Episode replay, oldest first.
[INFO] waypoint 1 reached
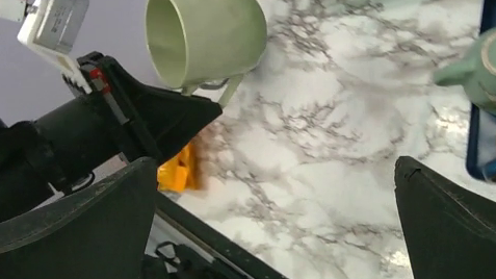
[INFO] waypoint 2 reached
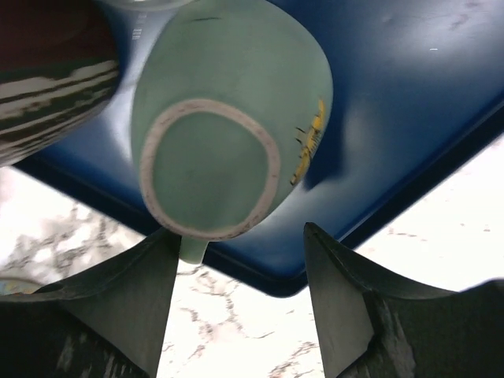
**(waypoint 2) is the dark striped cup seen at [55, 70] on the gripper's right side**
no

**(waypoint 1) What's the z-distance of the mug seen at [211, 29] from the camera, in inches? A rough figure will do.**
14 inches

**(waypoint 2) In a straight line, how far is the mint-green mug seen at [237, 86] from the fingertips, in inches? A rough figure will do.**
3 inches

